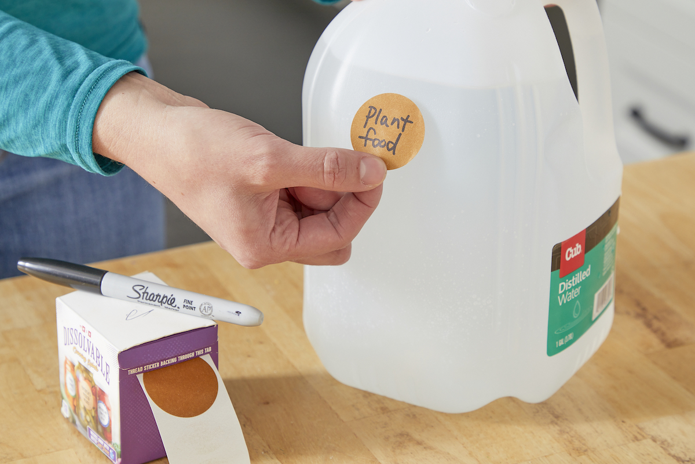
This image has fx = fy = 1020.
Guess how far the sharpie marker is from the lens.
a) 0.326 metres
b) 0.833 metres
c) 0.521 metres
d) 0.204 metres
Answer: c
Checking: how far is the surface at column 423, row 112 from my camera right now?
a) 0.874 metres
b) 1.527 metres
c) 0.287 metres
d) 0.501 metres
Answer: d
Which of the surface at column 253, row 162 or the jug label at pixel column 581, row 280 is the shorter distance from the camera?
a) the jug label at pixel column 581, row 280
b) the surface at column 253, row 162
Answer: b
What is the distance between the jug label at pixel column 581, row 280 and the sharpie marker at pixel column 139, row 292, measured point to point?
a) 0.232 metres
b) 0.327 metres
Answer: a
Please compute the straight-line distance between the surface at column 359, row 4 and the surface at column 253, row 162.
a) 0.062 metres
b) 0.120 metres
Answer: b
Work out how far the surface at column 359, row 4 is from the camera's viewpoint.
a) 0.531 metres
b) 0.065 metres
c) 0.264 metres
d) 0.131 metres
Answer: a
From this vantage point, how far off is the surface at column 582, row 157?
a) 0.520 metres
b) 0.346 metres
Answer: a
